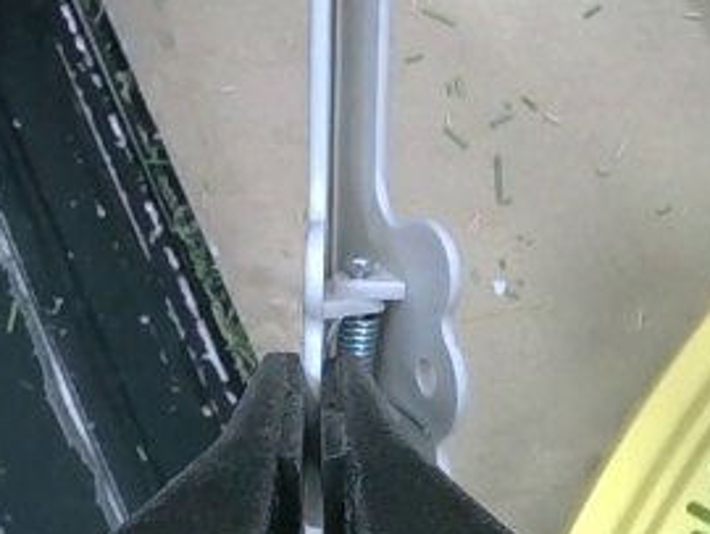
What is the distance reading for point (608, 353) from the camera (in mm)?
386

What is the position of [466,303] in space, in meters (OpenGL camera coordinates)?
(0.042, -0.014, -0.393)

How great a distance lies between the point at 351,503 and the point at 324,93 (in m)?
0.077

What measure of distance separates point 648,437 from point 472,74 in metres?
0.159

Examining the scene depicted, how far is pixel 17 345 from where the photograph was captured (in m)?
0.408

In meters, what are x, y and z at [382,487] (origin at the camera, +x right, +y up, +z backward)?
(0.002, -0.020, -0.094)

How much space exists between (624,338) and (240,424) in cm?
29.5

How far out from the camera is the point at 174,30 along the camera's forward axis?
41.1 centimetres

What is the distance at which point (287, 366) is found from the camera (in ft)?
0.445

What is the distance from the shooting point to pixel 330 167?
156 mm

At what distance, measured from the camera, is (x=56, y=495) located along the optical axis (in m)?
0.404

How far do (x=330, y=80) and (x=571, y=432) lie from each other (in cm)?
26.5

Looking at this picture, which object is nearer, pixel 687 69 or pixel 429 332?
pixel 429 332

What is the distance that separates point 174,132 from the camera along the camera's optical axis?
410mm

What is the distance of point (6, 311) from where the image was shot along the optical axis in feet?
1.341

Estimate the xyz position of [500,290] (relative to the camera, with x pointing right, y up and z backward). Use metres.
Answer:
(0.055, -0.009, -0.392)

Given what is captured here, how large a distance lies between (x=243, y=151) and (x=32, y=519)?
16.8 centimetres

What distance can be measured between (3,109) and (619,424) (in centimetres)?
27.2

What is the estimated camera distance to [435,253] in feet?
0.481
